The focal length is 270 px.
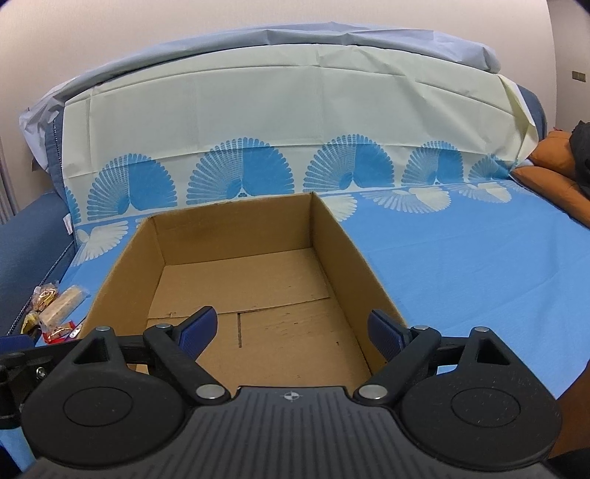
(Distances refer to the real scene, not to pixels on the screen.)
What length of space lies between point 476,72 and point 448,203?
58.2 centimetres

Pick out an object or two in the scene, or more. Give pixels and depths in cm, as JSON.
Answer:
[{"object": "box", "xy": [236, 228], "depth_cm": 43.8}, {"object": "cloth-draped backrest", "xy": [295, 111], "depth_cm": 64.5}]

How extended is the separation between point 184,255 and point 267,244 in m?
0.143

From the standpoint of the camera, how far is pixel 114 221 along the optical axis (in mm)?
631

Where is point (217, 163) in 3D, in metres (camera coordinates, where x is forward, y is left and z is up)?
(0.649, 0.188, 0.208)

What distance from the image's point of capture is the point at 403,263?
456 millimetres

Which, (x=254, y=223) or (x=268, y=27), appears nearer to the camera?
(x=254, y=223)

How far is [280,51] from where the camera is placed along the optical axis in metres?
0.592

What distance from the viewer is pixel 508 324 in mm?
301

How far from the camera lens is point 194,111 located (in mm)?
596

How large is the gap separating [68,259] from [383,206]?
82.2 centimetres

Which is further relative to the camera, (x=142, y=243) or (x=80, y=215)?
(x=80, y=215)

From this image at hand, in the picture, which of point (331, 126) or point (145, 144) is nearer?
point (145, 144)

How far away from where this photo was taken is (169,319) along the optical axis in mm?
350

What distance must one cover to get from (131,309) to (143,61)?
64.0 cm

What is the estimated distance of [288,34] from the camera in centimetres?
58.2

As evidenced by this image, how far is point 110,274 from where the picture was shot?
26.9 cm

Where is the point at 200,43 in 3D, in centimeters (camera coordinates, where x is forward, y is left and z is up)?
(54.6, 23.9, 53.2)
